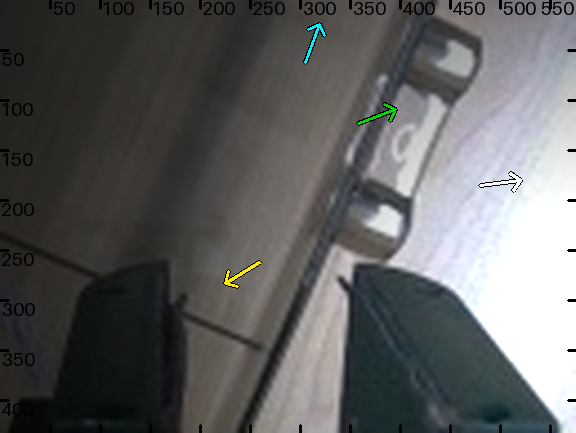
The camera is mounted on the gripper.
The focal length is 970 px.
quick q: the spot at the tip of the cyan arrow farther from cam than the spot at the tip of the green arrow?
Yes
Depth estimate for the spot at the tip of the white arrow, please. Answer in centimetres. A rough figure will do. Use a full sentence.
The spot at the tip of the white arrow lies at roughly 22 cm from the camera.
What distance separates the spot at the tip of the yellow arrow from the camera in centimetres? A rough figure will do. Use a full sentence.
The camera depth at the spot at the tip of the yellow arrow is 22 cm.
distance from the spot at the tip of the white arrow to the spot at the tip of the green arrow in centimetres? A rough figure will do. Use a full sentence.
The Euclidean distance from the spot at the tip of the white arrow to the spot at the tip of the green arrow measures 9 cm.
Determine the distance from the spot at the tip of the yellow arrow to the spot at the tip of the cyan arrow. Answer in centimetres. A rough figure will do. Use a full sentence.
The real-world distance between the spot at the tip of the yellow arrow and the spot at the tip of the cyan arrow is approximately 6 cm.
